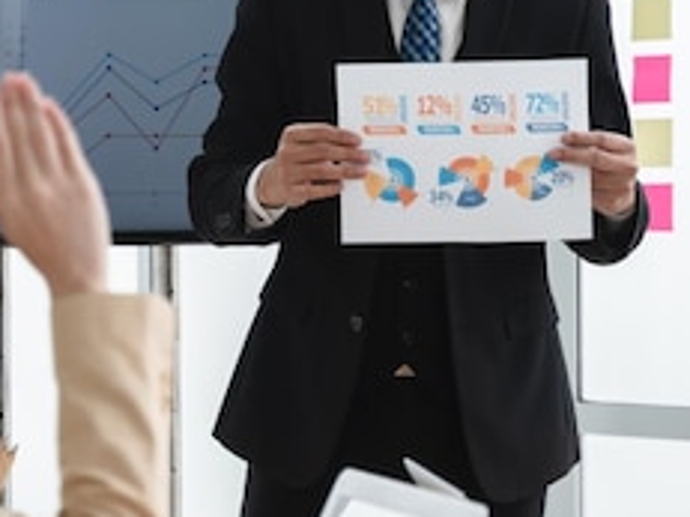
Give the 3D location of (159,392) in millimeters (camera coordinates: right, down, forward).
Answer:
(-135, 98, 1696)

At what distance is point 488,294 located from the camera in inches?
124

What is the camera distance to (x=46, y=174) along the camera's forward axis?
1.64 m

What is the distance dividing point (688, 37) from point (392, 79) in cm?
158

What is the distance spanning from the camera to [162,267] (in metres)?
4.36

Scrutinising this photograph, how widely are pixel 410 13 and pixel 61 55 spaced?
1.02 metres

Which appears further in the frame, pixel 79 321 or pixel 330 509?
pixel 330 509

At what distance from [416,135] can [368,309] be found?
0.27 m

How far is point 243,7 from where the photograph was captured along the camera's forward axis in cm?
338

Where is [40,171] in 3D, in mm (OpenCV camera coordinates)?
(-215, -61, 1635)

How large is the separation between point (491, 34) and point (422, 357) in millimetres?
479

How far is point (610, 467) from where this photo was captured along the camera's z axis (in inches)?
194

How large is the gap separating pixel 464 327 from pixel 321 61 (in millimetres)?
451

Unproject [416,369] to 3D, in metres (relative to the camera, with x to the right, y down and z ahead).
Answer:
(0.10, 0.15, 3.17)

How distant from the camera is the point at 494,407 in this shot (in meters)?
3.13

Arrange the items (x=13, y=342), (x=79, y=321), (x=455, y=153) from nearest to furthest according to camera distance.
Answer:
(x=79, y=321) → (x=455, y=153) → (x=13, y=342)

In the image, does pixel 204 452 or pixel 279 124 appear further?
pixel 204 452

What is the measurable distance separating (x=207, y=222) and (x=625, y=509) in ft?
6.26

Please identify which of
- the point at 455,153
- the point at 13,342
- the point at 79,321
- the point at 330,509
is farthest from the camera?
the point at 13,342

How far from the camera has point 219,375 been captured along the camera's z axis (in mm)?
4845

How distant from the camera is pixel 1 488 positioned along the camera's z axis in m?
3.72

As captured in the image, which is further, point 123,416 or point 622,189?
point 622,189

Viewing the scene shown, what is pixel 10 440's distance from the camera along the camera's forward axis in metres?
4.48
